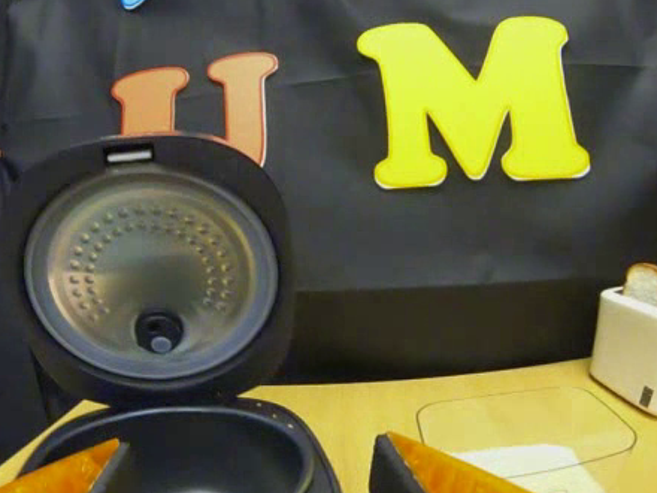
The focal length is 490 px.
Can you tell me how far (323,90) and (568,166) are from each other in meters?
0.391

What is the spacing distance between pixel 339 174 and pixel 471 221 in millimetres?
211

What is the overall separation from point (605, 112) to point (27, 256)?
73.6 centimetres

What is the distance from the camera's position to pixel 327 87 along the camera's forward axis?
0.697 meters

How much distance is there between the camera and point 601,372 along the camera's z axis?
581mm

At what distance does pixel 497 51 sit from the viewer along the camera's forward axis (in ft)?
2.021

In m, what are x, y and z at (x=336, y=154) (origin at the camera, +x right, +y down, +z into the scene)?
(0.015, -0.157, 0.704)

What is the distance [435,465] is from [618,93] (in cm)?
69.6

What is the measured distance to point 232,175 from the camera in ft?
0.977

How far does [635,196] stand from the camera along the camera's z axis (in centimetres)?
60.1

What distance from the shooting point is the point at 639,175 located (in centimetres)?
59.3

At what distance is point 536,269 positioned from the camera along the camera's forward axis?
2.158ft

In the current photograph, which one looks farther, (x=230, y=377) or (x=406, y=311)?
(x=406, y=311)

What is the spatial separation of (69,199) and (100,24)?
76.5cm

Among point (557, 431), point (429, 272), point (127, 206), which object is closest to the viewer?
point (127, 206)

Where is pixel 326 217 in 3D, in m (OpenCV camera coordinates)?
(-0.003, -0.050, 0.718)

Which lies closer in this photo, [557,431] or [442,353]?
[557,431]

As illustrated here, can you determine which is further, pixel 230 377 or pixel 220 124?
pixel 220 124

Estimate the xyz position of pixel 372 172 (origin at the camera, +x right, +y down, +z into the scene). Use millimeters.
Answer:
(67, -124, 694)

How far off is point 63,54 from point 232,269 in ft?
2.681

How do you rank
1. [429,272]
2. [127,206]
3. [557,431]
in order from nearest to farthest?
[127,206], [557,431], [429,272]

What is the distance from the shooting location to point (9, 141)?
2.595 feet

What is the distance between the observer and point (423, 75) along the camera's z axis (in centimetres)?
65.3
